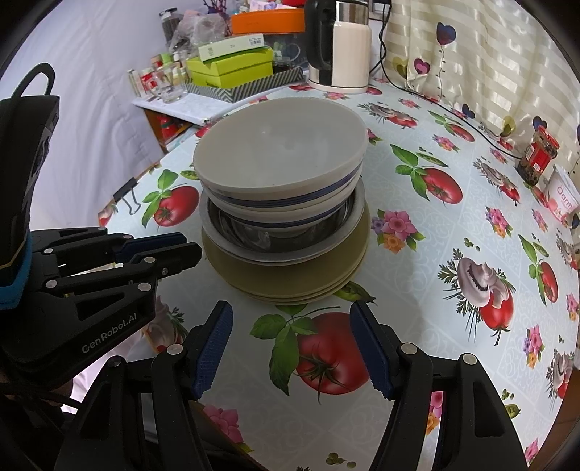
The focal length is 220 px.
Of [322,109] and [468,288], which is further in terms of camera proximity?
[468,288]

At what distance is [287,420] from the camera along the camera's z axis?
0.13 metres

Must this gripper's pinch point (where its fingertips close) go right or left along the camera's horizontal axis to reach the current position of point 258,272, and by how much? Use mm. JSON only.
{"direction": "left", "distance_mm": 24}

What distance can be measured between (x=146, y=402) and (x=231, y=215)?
186 mm

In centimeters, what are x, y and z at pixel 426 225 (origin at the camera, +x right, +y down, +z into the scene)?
(15.0, -2.3, 21.0)

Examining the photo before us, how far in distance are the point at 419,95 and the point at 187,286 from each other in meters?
0.68

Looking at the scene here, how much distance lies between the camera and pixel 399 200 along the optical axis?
23.0 centimetres

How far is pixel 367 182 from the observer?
0.809 feet

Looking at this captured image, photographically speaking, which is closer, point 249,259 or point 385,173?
point 249,259

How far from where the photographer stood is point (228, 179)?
112mm

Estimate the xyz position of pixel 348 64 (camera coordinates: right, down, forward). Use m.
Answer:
(0.123, -0.381, 0.339)

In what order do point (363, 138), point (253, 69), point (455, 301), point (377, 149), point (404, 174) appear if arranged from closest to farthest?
1. point (363, 138)
2. point (455, 301)
3. point (404, 174)
4. point (377, 149)
5. point (253, 69)

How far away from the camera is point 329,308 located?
0.18 m

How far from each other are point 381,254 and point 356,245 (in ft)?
0.15

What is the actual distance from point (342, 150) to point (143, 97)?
99.8 centimetres

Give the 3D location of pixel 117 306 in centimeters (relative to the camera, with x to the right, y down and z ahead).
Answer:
(-7.1, 2.5, 6.9)

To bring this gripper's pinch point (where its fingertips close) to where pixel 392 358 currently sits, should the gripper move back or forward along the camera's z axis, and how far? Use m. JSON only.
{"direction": "back", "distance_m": 0.061}

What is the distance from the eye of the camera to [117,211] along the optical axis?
265 mm

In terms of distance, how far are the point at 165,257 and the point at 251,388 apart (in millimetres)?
116

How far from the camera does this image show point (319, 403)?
13.7 cm

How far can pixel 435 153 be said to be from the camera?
278 mm

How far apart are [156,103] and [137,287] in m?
0.74

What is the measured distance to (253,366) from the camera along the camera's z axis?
0.16 m

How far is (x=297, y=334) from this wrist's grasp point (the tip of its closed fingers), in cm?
5.1

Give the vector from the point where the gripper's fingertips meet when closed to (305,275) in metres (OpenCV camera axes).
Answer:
(0.010, -0.016, 0.029)

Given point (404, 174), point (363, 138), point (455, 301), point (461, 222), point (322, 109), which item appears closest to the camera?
point (363, 138)

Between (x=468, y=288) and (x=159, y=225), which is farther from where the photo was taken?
(x=159, y=225)
